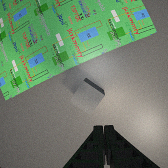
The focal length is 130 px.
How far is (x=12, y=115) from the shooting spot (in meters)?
0.20

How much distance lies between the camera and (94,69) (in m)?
0.17

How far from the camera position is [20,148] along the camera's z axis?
211 mm

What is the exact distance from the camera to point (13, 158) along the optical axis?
220 millimetres

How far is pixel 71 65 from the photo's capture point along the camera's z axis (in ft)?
0.52

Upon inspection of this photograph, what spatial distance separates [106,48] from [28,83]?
0.367 feet

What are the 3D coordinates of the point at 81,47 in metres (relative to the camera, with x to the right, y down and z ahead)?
(-0.003, -0.043, 0.152)

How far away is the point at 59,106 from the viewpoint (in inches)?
7.34

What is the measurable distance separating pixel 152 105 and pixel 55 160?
18.9 cm

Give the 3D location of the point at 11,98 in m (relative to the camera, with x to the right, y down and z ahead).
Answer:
(-0.122, 0.024, 0.195)

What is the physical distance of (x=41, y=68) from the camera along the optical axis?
6.38 inches

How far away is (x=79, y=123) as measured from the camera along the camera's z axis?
187 millimetres

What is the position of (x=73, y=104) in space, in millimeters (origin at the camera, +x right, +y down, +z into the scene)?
(-15, 29, 183)

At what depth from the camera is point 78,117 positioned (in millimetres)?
186

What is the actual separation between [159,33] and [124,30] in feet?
0.19
